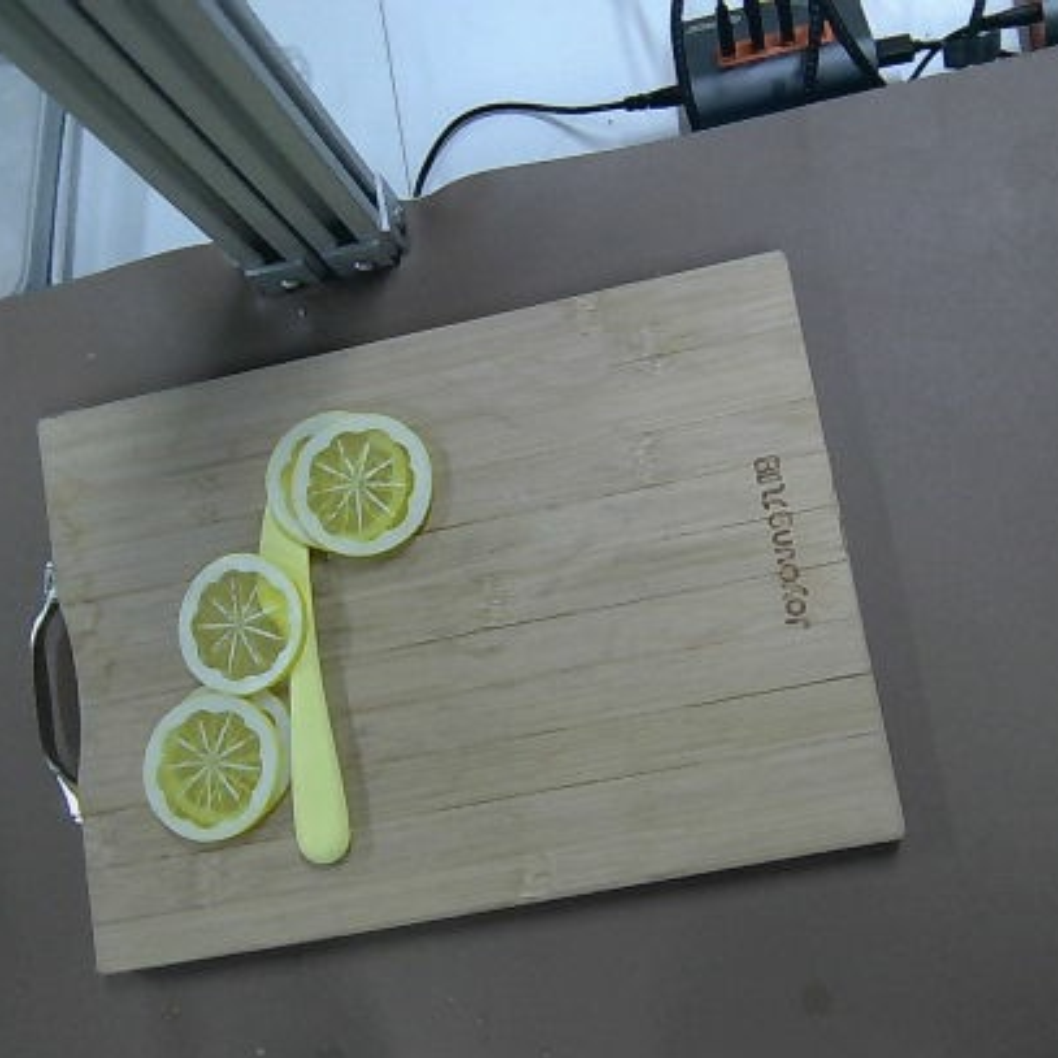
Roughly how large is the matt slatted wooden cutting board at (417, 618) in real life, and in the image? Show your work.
Physical size ≈ 32.1 cm
Opposite edges: (80, 677), (843, 545)
Apparent size = √((843 - 80)² + (677 - 545)²) = 774 px
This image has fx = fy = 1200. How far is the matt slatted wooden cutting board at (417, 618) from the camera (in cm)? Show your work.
Depth = focal length × physical size / apparent size = 1200 × 32.1 / 774 = 49.8 cm
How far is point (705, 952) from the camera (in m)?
0.472
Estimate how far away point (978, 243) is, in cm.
49.1
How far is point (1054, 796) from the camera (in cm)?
46.1
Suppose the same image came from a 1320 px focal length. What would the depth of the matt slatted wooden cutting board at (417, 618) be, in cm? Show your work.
Depth = focal length × physical size / apparent size = 1320 × 32.1 / 774 = 54.7 cm
